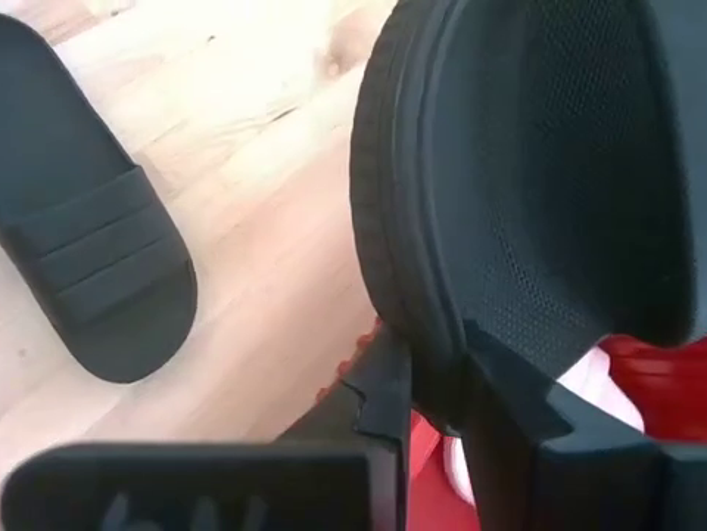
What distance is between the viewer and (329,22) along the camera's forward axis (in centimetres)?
47.6

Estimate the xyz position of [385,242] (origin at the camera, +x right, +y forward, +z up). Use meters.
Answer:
(0.006, 0.090, 0.004)

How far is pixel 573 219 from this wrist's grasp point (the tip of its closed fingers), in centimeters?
6.2

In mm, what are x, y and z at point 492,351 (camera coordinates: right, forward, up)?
(25, 85, -15)

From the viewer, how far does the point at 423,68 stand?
8.9 centimetres

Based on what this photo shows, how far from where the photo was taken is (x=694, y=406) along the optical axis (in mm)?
553

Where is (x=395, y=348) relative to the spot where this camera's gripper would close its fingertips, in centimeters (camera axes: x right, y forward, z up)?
(-0.8, -2.2, 0.3)

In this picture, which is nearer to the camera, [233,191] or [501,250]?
[501,250]

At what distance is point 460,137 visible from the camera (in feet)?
0.393

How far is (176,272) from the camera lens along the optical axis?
366mm

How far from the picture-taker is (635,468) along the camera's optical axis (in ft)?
0.128

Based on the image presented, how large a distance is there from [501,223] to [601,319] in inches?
1.87

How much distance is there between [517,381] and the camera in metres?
0.073

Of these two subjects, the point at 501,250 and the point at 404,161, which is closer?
the point at 404,161

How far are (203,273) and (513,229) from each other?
0.325m

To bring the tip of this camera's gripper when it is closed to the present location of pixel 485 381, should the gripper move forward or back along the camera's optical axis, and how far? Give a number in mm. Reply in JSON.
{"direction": "back", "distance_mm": 35}

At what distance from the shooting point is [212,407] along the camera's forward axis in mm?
404

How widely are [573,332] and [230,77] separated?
0.383m

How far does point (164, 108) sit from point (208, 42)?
0.243ft

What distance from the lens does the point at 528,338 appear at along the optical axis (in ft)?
0.443

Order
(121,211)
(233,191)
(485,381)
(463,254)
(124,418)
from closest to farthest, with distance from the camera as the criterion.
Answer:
1. (485,381)
2. (463,254)
3. (121,211)
4. (124,418)
5. (233,191)

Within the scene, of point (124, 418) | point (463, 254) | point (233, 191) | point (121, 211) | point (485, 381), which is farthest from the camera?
point (233, 191)

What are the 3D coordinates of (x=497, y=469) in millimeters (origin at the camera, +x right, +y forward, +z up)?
(21, 69, -30)

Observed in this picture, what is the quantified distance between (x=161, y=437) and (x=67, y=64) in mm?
296

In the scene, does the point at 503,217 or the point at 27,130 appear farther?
the point at 27,130

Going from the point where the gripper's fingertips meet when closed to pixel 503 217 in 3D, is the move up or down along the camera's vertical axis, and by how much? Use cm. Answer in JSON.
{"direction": "up", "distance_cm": 3.1}
